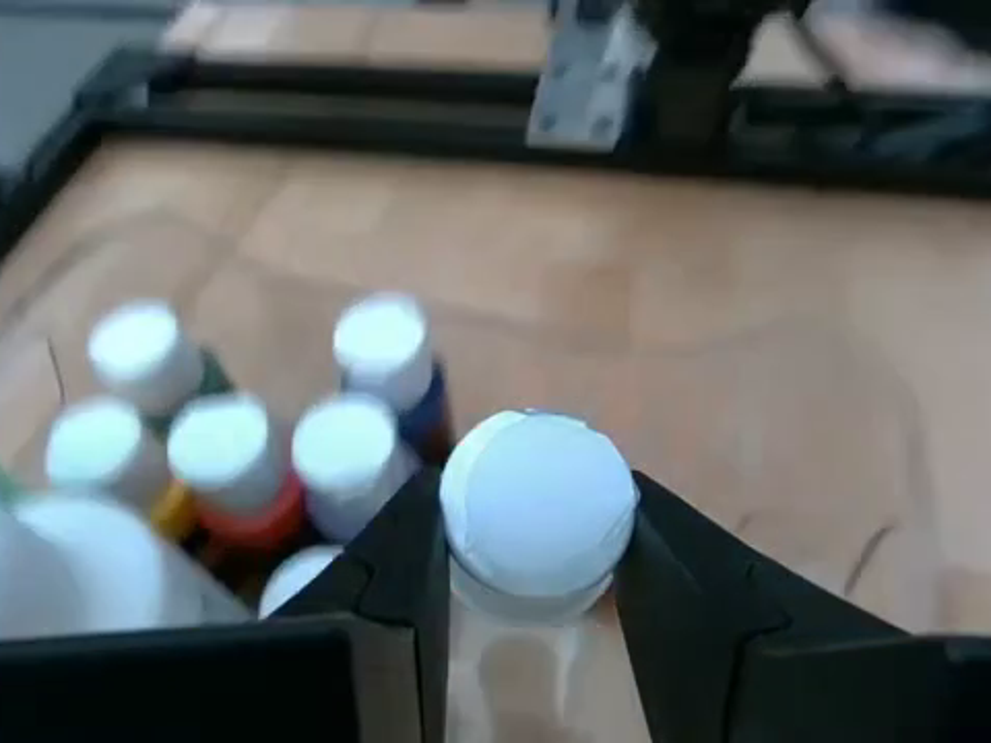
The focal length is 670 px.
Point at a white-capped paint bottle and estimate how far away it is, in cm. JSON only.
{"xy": [535, 506], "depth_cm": 8.8}
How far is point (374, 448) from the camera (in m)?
0.178
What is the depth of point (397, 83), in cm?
40.7
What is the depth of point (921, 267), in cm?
31.4
